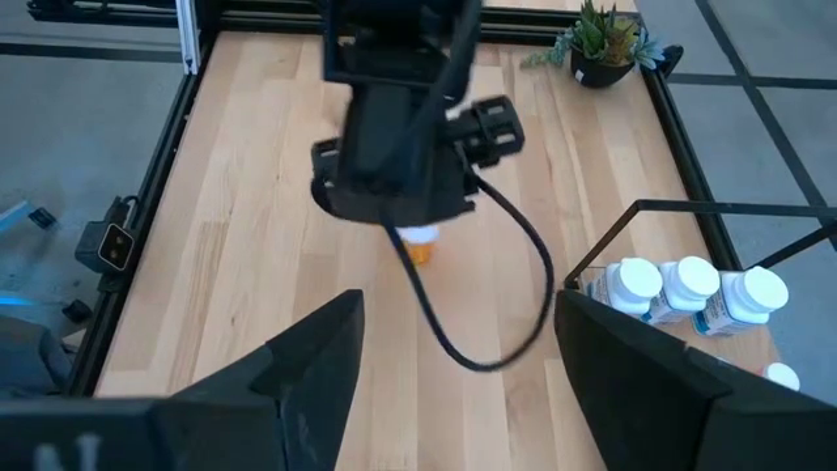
1. Which way along the image's horizontal axis does the white-capped orange bottle at column 420, row 237 need to go to meet the white medicine bottle at column 625, row 287? Reply with left or right. Answer in JSON.
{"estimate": "right"}
2. Which way must the white cap at column 699, row 275 move to reach the white-capped orange bottle at column 420, row 237, left or right? Answer in JSON.
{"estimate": "left"}
